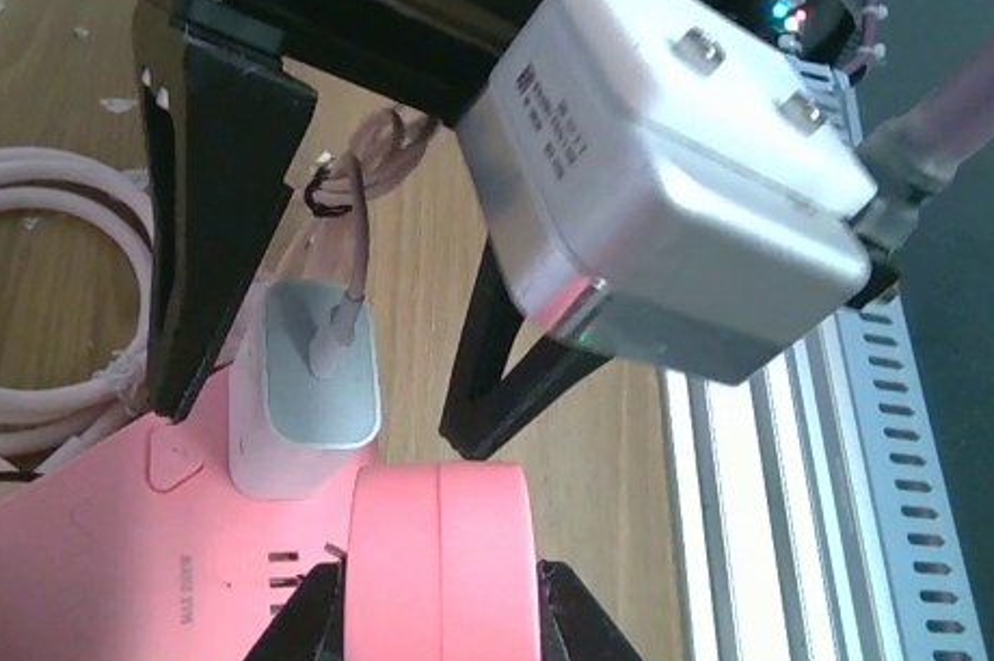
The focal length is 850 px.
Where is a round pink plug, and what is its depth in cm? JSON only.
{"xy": [439, 608], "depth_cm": 6.9}
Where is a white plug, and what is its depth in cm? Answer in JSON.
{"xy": [310, 394], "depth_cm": 18.8}
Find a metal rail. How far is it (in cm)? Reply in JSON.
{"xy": [876, 608], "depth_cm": 31.9}
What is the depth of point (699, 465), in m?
0.325
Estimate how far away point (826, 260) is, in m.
0.095
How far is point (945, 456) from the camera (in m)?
0.360
